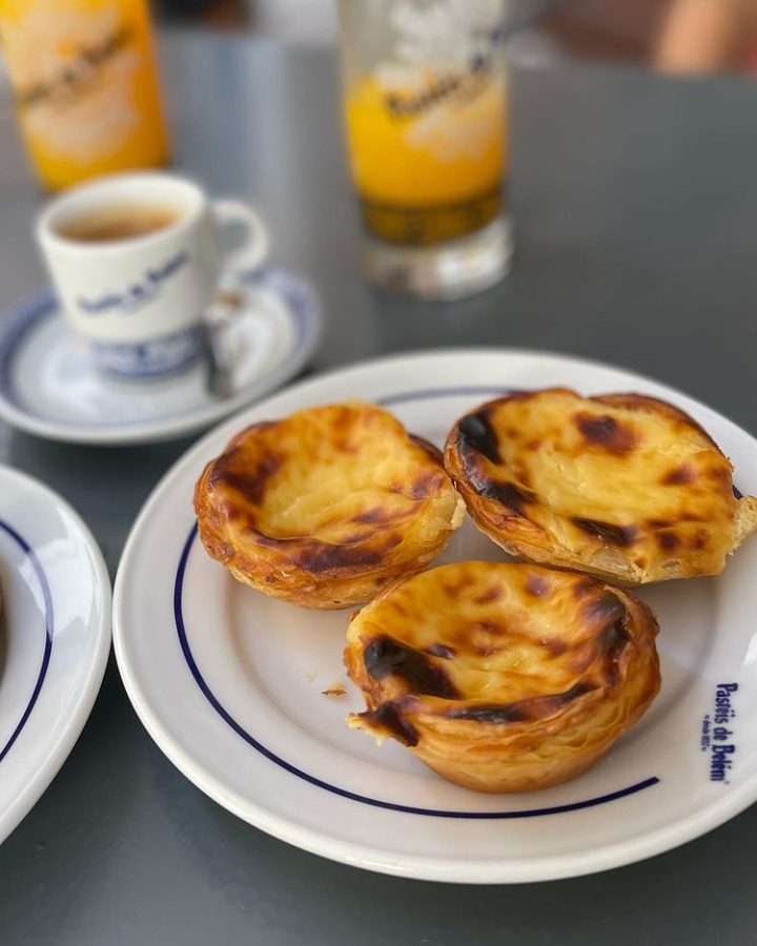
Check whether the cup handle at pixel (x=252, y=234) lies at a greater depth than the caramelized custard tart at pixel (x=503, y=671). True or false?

true

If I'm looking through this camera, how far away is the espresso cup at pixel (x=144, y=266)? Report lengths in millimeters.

In camera coordinates, the espresso cup at pixel (x=144, y=266) has a depth of 542 millimetres.

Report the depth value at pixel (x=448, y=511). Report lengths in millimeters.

The z-distance from the camera to pixel (x=448, y=511) is 422 millimetres.

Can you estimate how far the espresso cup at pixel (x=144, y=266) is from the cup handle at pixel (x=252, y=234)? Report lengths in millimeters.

A straight line from the cup handle at pixel (x=252, y=234) to the espresso cup at pixel (x=144, y=266) would be 69 millimetres long.

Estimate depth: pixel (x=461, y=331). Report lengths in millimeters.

The depth at pixel (x=461, y=331) is 593 millimetres.

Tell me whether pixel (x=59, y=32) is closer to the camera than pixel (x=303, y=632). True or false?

false

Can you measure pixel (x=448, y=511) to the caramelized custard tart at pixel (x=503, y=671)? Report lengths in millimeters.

The 3D distance between pixel (x=448, y=511) and the caramelized custard tart at pixel (x=503, y=671) comes to 52 millimetres.

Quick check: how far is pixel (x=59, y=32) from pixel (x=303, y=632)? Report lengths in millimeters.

The real-world distance between pixel (x=59, y=32) and pixel (x=303, y=632) is approximately 313 millimetres.

